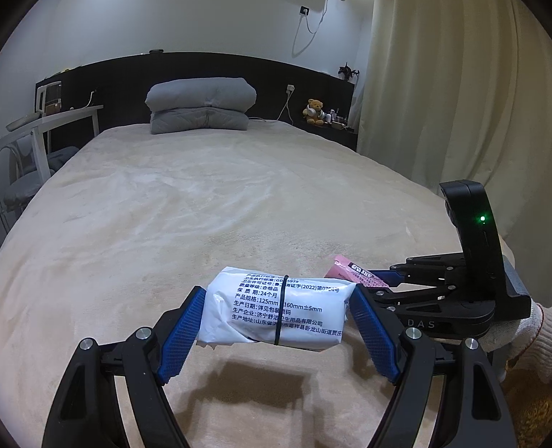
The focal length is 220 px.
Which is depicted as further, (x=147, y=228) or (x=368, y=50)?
(x=368, y=50)

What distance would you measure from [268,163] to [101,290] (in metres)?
0.568

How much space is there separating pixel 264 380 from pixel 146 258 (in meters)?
0.206

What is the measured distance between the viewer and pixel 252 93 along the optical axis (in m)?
1.235

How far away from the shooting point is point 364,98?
5.635 feet

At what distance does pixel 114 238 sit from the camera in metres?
0.272

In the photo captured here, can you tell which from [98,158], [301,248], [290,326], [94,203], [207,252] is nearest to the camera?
[290,326]

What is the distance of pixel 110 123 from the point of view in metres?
1.206

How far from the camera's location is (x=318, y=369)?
0.168 metres

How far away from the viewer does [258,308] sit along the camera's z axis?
0.320 ft

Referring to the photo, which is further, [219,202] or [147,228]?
[219,202]

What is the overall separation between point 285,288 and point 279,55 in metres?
2.110

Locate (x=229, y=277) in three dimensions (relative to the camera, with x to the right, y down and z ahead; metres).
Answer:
(-0.024, 0.027, 0.112)

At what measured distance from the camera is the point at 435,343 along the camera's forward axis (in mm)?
62

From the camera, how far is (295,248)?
0.315 m

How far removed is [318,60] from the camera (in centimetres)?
172.2

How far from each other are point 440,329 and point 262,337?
113 mm

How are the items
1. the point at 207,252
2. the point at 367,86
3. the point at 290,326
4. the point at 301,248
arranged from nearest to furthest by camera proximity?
the point at 290,326, the point at 207,252, the point at 301,248, the point at 367,86

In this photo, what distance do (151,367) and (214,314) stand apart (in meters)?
0.046

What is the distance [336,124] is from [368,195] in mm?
1593

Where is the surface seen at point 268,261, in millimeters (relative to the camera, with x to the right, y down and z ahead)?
(-10, 49, 289)

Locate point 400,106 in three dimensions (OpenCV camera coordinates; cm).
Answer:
(101.9, -98.0, 144.1)
